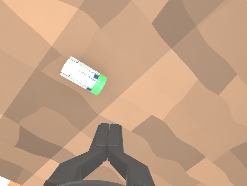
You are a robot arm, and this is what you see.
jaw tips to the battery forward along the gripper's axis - 0.066 m
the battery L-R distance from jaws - left by 0.036 m
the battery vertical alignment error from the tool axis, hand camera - up by 0.025 m
